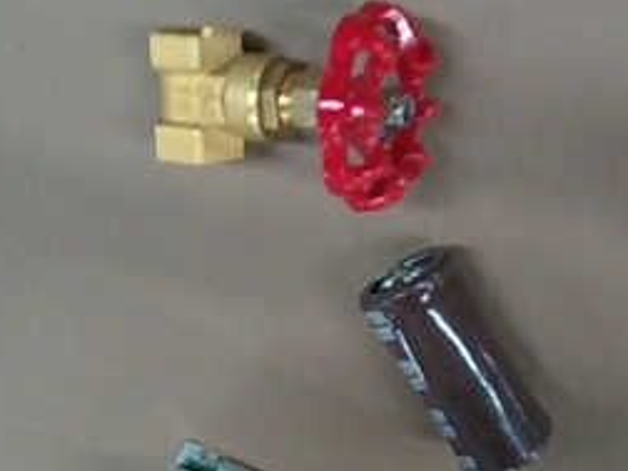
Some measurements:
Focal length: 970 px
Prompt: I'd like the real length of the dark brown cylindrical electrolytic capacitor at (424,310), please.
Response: ~64 mm

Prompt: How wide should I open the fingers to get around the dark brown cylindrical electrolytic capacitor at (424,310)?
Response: ~26 mm

